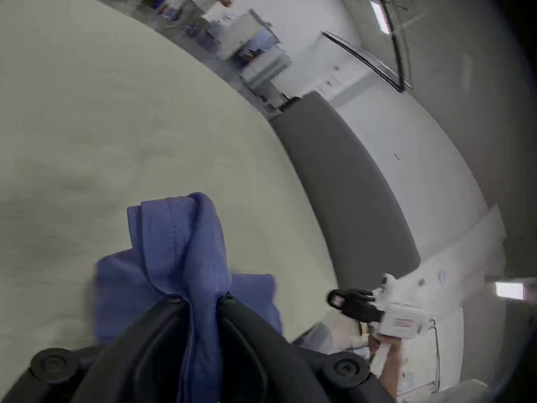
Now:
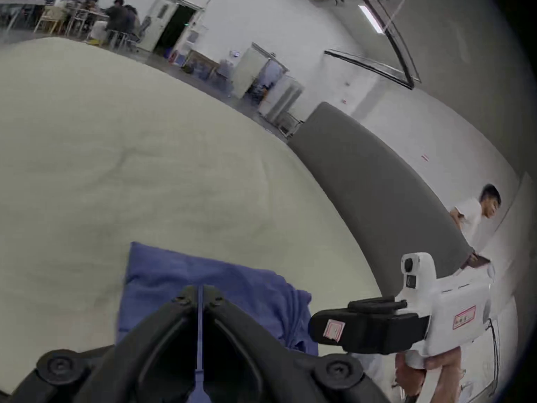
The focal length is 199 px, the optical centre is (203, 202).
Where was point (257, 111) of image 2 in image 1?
[239, 75]
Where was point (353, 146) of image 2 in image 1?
[335, 144]
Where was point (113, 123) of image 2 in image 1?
[119, 114]
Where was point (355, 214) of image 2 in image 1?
[324, 207]
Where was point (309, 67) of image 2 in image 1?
[302, 45]
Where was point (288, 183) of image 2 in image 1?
[271, 175]
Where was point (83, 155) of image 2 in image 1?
[96, 165]
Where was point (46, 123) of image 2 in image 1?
[45, 118]
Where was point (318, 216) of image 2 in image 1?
[293, 210]
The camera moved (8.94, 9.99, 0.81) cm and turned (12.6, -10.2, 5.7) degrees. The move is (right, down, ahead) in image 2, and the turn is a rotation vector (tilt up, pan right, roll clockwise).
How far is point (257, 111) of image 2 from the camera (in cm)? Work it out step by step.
In image 1: (239, 75)
Lens distortion: too large to triangulate
Depth ≈ 698.0 cm
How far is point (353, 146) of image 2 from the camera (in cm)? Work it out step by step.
In image 1: (335, 144)
Lens distortion: too large to triangulate
Depth ≈ 98.3 cm
